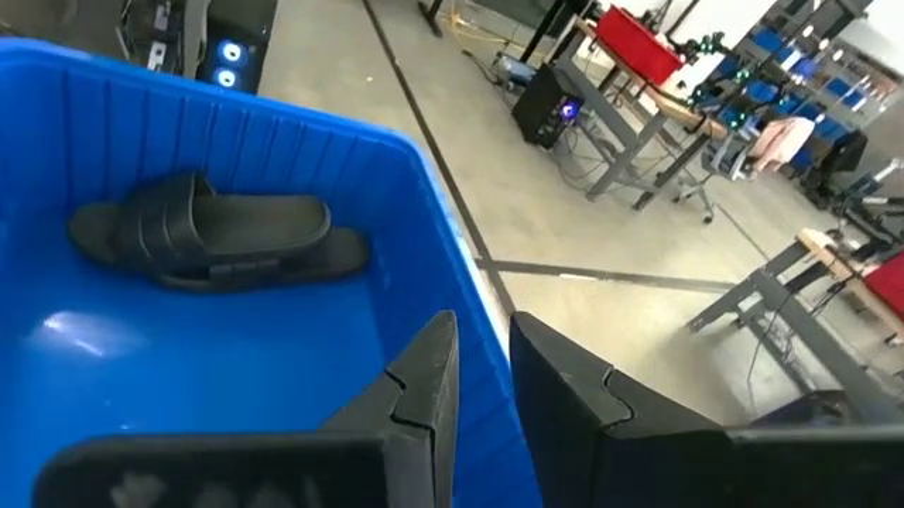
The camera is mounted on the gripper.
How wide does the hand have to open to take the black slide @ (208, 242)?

4.6 inches.

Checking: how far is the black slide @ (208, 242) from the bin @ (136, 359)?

5.4 inches.

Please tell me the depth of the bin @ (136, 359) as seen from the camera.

18.2 inches.

